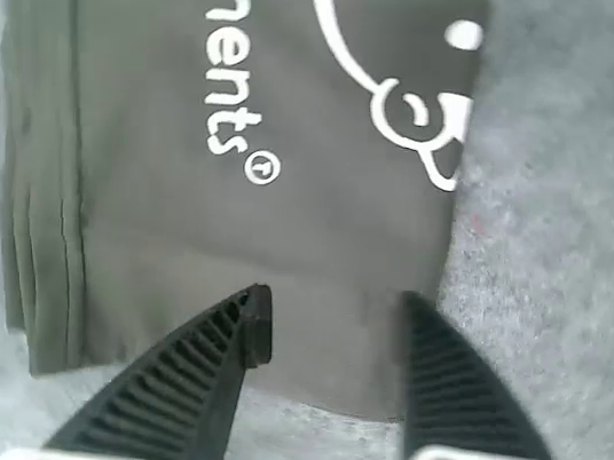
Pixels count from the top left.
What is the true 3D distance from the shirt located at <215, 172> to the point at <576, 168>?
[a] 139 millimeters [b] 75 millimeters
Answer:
[a]
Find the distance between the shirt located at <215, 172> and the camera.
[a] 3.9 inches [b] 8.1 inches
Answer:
[b]
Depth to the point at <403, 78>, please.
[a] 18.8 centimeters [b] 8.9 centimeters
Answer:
[a]
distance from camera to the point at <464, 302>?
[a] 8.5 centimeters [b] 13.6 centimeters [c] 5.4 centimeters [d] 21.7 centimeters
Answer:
[d]
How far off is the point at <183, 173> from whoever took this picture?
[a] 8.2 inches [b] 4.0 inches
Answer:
[a]
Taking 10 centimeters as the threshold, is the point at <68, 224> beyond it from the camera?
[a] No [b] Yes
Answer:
[b]
